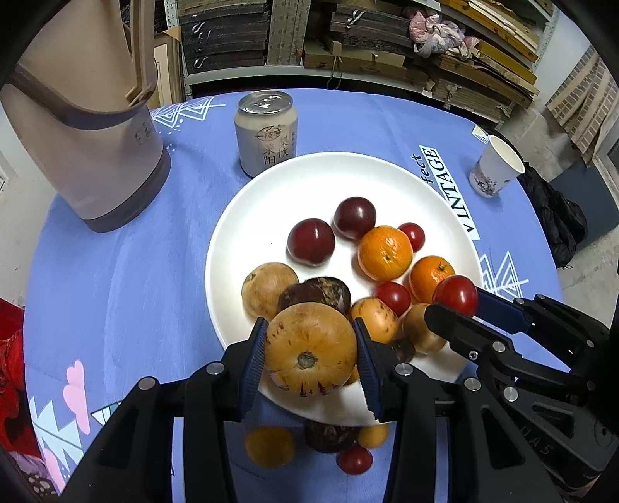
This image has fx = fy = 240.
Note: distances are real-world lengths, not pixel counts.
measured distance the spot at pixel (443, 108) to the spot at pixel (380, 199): 1168 millimetres
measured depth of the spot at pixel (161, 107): 304 millimetres
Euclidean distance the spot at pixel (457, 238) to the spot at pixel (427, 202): 51 millimetres
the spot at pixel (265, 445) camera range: 129 millimetres
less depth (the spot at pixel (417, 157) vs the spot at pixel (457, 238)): the spot at pixel (457, 238)
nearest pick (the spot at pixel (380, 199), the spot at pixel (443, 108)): the spot at pixel (380, 199)
